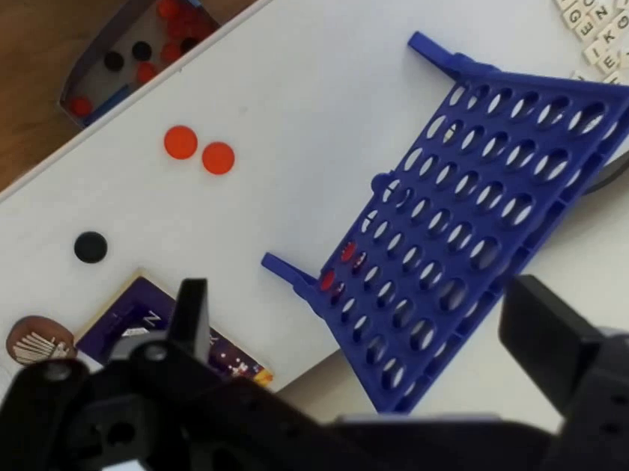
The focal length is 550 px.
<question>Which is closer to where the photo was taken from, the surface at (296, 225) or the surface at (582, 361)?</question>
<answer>The surface at (582, 361)</answer>
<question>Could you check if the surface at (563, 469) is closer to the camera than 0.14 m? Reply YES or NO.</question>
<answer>YES</answer>
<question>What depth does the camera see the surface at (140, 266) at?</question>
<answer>~0.551 m</answer>
